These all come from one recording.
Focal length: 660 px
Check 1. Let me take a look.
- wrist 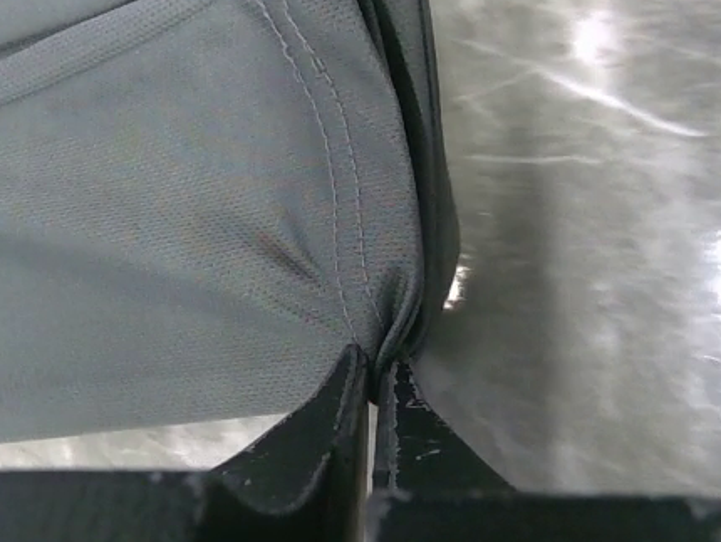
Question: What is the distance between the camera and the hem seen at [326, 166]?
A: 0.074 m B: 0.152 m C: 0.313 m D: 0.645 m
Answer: B: 0.152 m

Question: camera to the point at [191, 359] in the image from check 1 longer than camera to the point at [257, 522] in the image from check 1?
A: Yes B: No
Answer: A: Yes

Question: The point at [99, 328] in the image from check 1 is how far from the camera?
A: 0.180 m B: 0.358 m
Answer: A: 0.180 m

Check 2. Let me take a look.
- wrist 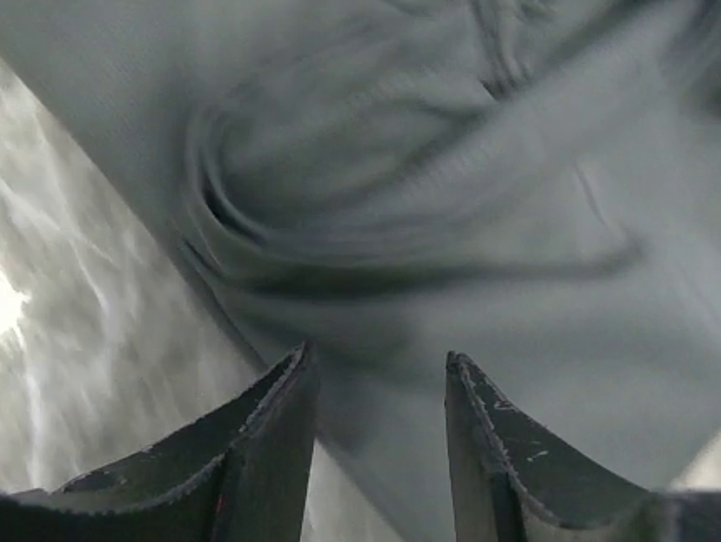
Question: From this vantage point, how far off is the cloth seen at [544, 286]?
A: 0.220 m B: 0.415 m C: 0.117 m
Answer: A: 0.220 m

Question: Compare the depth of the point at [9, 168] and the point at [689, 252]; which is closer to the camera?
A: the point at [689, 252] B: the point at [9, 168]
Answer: B: the point at [9, 168]

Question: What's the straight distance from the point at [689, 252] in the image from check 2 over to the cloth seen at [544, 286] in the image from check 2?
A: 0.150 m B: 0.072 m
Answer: B: 0.072 m

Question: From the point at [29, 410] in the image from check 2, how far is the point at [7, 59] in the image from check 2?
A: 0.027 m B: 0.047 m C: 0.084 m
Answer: C: 0.084 m

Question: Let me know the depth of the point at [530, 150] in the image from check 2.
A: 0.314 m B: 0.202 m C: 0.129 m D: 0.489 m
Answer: B: 0.202 m

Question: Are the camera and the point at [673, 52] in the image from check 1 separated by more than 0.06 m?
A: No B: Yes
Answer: B: Yes

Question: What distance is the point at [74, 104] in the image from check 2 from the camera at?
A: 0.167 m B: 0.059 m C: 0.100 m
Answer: A: 0.167 m

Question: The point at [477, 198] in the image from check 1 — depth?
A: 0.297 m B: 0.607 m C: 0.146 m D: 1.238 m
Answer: C: 0.146 m

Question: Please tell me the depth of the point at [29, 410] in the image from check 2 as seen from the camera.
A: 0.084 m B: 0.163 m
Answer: B: 0.163 m

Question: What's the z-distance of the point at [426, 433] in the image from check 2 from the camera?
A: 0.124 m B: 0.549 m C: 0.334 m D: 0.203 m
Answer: D: 0.203 m

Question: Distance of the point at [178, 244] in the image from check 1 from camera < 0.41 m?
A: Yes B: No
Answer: A: Yes

